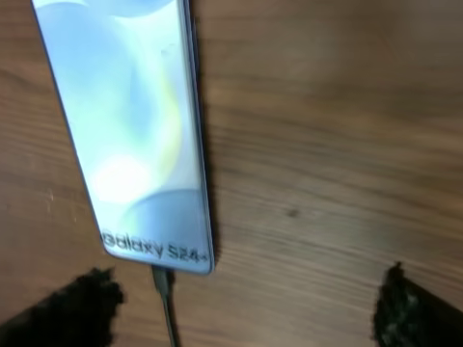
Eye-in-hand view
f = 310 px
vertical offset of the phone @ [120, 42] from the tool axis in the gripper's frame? up: 6.6 cm
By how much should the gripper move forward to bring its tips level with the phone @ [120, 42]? 7.7 cm
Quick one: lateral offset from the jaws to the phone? left: 5.8 cm
